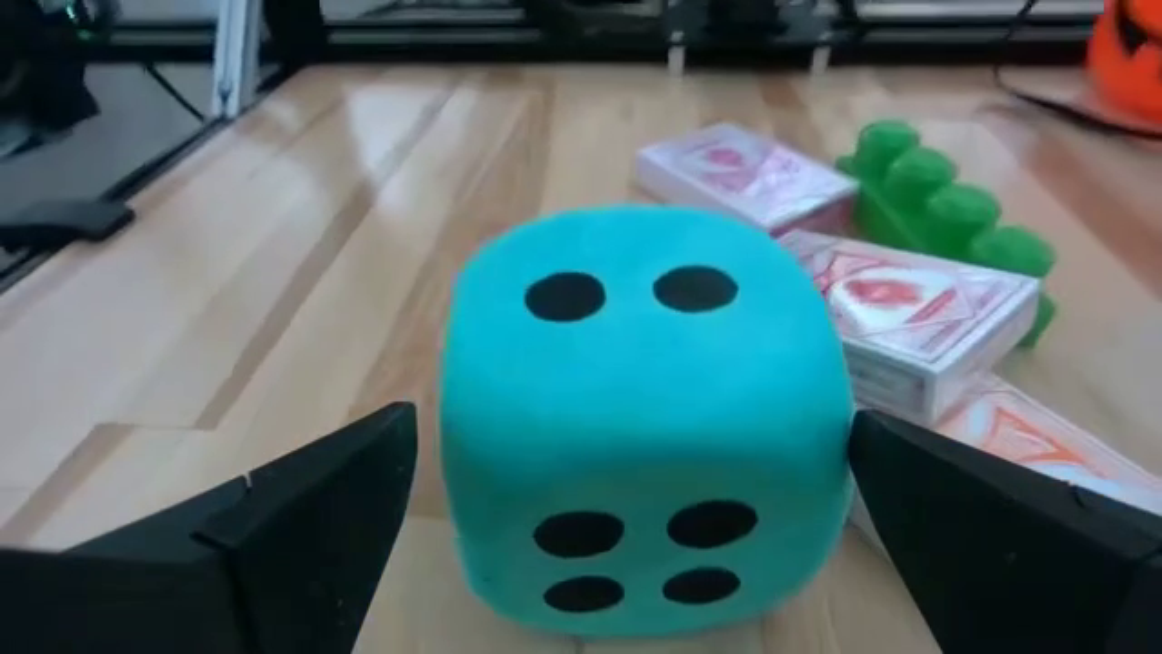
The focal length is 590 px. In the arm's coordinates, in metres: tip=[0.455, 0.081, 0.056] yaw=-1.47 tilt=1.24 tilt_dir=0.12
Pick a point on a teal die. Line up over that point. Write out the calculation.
Teal die: pixel (645, 409)
Where the gripper would land: (639, 430)
Gap right in the image ≈ 0.001 m
Gap up in the image ≈ -0.002 m
Image right, in the arm's axes = (cos(yaw), sin(yaw)) = (cos(-1.47), sin(-1.47)) = (0.101, -0.995)
Image up, in the arm's axes = (-sin(yaw), cos(yaw)) = (0.995, 0.101)
Move = gap right × image right + gap up × image up = 0.001 × (0.101, -0.995) + (-0.002) × (0.995, 0.101) = (-0.002, -0.001) m
Target = tip + move = (0.455, 0.081) + (-0.002, -0.001) = (0.453, 0.080) m
Distance to move = √((-0.002)² + (-0.001)²) = 0.002 m
Lined up to begin with (within 0.02 m)? 0.002 < 0.02, so yes
